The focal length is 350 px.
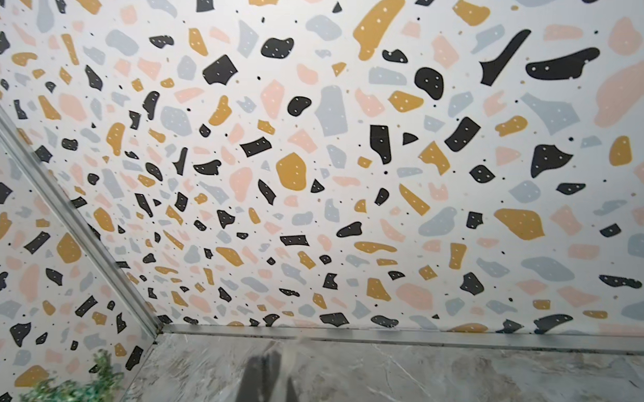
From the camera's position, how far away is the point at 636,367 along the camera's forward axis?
1.735ft

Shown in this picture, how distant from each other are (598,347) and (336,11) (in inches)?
21.80

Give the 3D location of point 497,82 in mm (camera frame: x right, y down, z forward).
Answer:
(197, -129, 431)

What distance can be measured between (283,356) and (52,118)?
63.9 centimetres

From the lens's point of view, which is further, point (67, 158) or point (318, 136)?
point (67, 158)

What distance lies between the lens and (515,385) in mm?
552

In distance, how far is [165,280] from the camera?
2.691 ft

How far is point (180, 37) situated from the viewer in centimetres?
47.9

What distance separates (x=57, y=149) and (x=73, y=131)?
8.0 centimetres

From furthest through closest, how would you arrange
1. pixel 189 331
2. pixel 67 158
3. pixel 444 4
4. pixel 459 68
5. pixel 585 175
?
pixel 189 331 > pixel 67 158 > pixel 585 175 > pixel 459 68 > pixel 444 4

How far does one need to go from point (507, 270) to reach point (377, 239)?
185 millimetres

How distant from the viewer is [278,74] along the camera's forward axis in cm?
48.1

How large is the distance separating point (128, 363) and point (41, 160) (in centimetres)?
52.0

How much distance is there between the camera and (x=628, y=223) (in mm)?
490

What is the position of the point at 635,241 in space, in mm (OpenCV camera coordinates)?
(375, 43, 500)

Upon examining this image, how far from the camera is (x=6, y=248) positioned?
0.639 meters

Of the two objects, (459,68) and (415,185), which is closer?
(459,68)

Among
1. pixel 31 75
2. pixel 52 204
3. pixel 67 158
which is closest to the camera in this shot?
pixel 31 75

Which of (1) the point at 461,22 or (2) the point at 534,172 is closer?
(1) the point at 461,22

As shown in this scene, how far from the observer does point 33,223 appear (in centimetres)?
68.6

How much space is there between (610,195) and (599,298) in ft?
0.527

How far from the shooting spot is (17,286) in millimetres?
653

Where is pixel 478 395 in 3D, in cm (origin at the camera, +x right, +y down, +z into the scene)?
(21.3, 25.2, 55.4)
